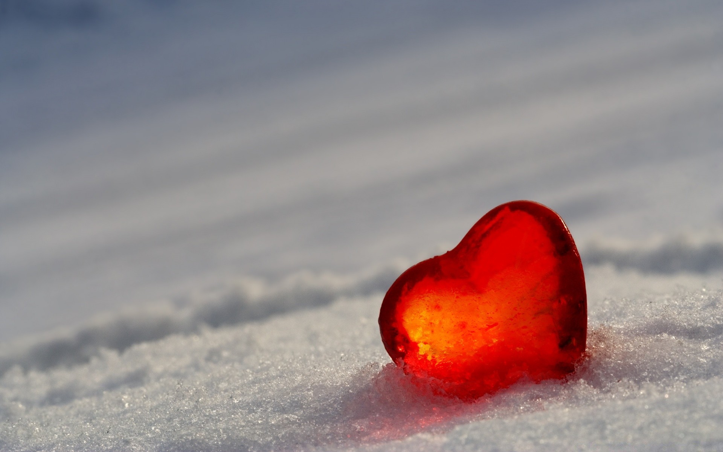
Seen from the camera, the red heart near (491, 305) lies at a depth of 150 mm.
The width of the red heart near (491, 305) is 30 mm.
